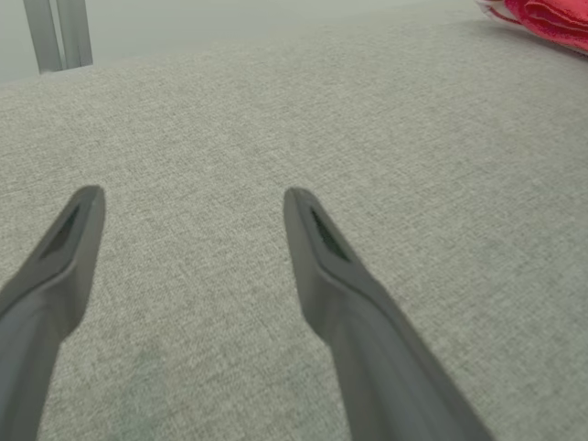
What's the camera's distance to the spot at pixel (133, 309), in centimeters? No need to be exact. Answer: 15 cm
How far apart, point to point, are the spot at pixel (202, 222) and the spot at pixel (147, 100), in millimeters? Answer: 118 mm
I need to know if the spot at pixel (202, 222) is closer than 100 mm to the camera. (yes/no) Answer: no
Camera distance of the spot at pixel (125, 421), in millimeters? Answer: 122 mm
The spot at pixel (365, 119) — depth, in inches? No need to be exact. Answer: 10 in
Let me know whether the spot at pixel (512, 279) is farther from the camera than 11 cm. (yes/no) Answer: yes
